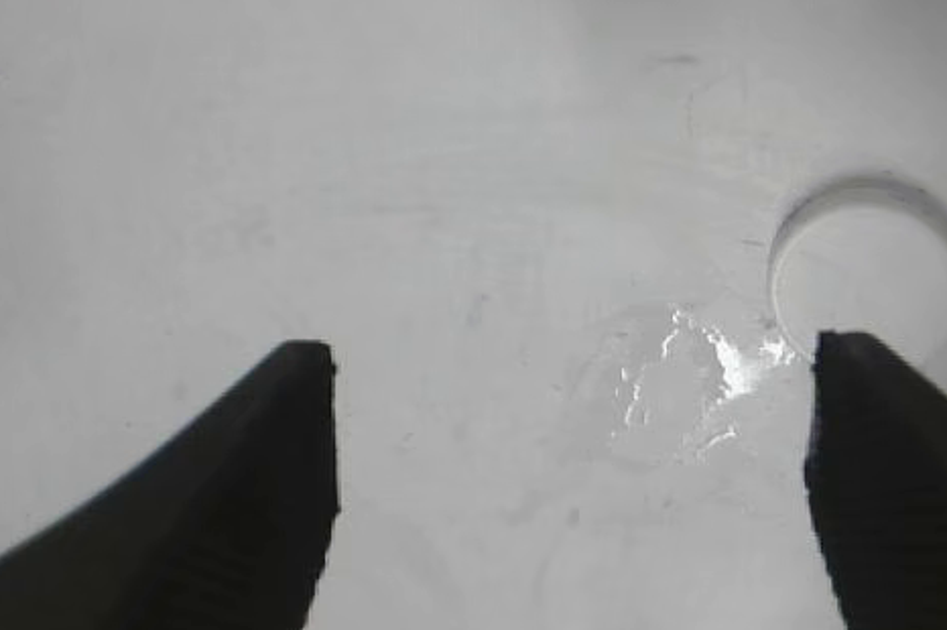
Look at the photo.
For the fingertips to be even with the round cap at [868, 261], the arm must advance 8.5 cm.
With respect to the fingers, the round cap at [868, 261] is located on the right.
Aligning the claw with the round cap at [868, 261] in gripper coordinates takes 6.4 cm to the right and 2.6 cm down.
